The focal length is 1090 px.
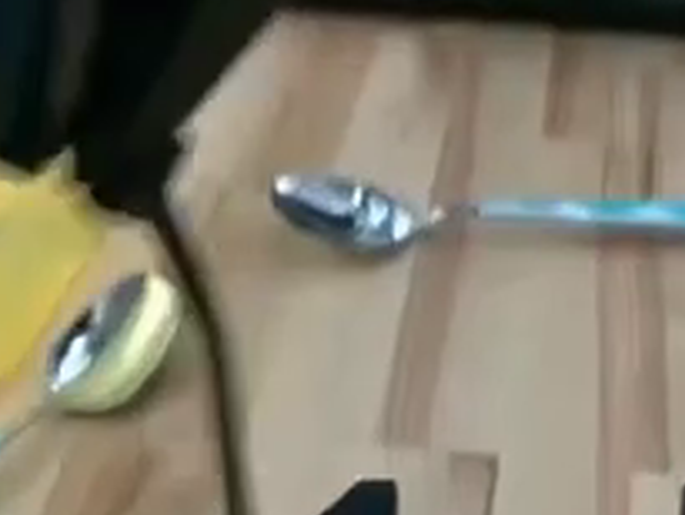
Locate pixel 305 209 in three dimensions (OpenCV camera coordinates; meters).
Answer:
(-0.013, -0.018, 0.433)

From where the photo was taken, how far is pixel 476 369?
38.5cm

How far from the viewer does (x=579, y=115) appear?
50.2 centimetres

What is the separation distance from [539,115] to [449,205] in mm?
80

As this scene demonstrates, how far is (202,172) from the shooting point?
1.584ft

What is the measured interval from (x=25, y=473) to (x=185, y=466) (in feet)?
0.172

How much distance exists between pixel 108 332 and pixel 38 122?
0.281 m

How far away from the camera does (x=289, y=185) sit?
1.436 ft

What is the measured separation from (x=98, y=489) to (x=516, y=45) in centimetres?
31.4

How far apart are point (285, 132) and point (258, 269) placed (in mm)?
92

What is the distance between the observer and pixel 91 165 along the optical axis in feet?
0.371

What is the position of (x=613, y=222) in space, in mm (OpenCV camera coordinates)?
(110, -14, 432)

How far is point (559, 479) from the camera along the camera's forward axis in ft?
1.136

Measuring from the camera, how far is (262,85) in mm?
531

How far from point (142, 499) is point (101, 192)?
25.5cm

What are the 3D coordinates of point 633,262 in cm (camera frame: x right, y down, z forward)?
(11.6, 0.2, 42.3)

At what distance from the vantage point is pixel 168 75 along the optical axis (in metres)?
0.111

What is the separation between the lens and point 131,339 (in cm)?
38.2
